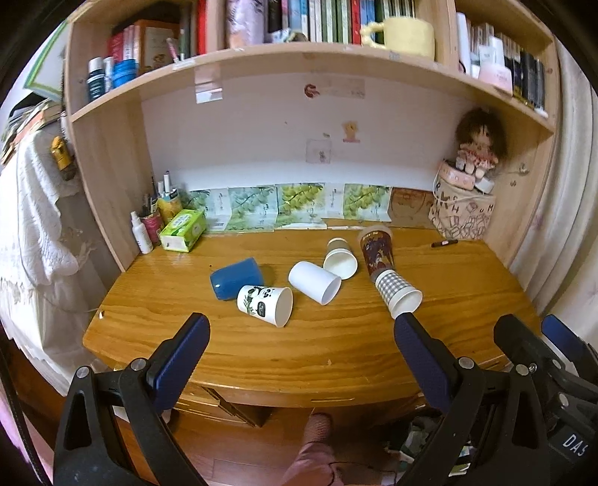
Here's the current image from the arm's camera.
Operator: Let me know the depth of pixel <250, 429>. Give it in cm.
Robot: The depth is 76.0 centimeters.
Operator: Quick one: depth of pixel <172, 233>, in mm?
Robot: Estimated at 545 millimeters.
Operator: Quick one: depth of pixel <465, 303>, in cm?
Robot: Somewhere near 41.3 centimeters.
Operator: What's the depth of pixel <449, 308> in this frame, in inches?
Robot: It's about 16.0 inches away.
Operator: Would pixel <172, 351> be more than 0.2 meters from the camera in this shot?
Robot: no
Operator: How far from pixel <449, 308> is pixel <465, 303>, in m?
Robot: Close to 0.056 meters.
